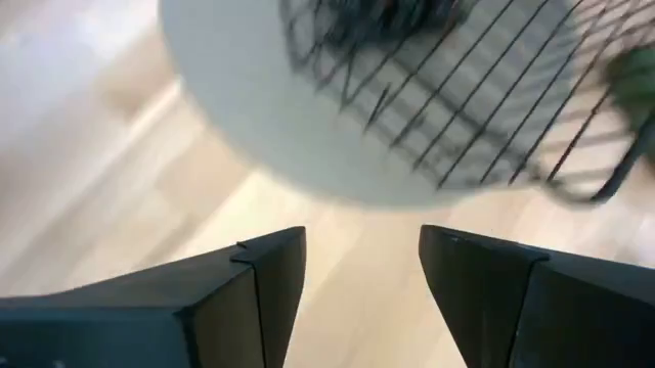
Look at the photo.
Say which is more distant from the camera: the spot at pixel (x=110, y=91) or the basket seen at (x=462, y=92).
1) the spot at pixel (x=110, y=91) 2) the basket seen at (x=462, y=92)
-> 2)
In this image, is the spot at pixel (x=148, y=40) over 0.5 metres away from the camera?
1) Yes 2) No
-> 2)
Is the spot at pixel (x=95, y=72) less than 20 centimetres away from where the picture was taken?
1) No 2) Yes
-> 1)
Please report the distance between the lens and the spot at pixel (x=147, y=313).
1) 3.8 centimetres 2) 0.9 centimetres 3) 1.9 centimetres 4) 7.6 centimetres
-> 1)
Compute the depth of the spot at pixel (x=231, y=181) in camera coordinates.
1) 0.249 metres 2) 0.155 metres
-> 1)
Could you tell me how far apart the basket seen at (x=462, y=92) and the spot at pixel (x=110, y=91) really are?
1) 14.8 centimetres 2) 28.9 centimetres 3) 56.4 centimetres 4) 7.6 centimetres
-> 2)
